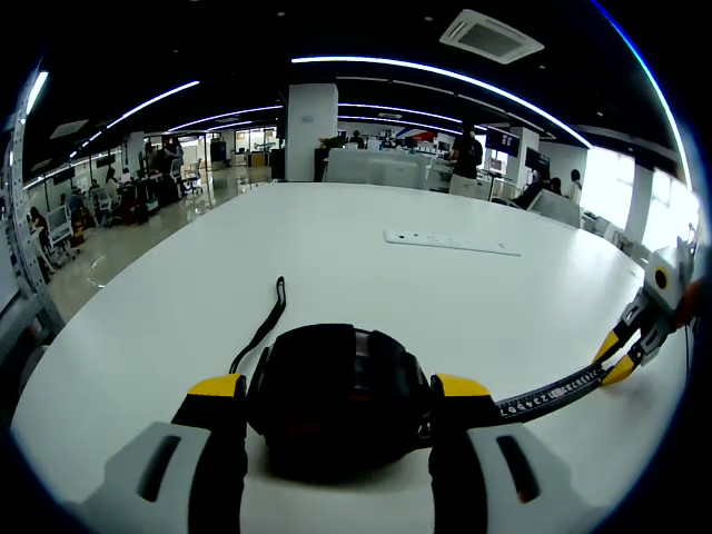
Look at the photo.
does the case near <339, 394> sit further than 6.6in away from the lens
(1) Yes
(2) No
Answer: (2) No
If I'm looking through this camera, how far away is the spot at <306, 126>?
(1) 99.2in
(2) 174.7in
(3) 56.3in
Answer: (2) 174.7in
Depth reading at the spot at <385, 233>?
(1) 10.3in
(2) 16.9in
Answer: (2) 16.9in
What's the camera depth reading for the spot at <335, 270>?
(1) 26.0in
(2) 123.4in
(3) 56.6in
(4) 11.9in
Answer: (4) 11.9in
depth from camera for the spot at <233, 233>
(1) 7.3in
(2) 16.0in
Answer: (2) 16.0in
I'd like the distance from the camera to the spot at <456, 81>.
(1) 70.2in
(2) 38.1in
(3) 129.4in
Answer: (3) 129.4in
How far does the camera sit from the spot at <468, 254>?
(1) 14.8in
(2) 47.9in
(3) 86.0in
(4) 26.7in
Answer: (1) 14.8in
